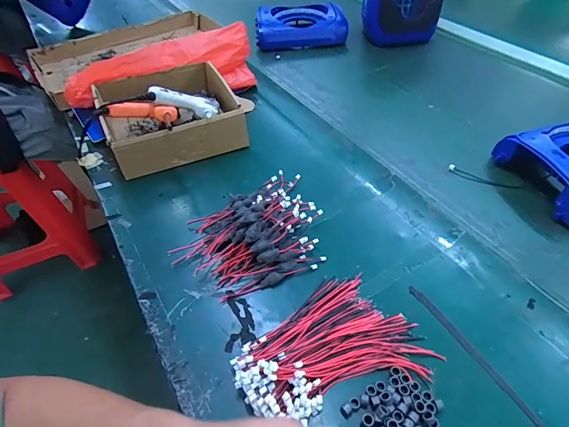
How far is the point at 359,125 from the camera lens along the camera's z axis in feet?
2.151

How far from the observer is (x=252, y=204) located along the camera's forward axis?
1.484 ft

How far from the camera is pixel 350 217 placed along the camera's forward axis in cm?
49.4

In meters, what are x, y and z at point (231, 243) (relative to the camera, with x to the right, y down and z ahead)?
(-0.065, 0.037, 0.440)

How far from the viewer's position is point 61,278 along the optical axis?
1231 mm

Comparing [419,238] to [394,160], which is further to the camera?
[394,160]

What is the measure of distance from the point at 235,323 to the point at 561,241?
1.416 feet

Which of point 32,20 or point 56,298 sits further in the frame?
point 56,298

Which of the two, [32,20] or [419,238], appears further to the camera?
[32,20]

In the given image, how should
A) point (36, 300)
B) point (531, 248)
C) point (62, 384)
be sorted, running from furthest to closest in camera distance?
point (36, 300)
point (531, 248)
point (62, 384)

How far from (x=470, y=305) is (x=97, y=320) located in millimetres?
1215

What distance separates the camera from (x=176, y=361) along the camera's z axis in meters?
0.363

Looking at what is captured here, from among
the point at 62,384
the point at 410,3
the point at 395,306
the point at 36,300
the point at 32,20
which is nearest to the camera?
the point at 62,384

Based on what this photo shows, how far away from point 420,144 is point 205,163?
36.6 centimetres

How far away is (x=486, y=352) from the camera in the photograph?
369mm

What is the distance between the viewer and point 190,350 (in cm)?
37.3

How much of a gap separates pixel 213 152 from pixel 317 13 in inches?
21.10

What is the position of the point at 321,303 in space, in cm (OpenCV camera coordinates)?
(4.1, 10.2, 40.3)

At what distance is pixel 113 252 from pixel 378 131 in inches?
43.31

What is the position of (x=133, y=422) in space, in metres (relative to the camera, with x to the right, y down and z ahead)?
(-0.114, 0.157, 0.270)

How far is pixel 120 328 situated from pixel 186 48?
3.224 feet

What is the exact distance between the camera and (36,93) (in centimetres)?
101.3

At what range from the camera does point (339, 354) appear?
0.360m
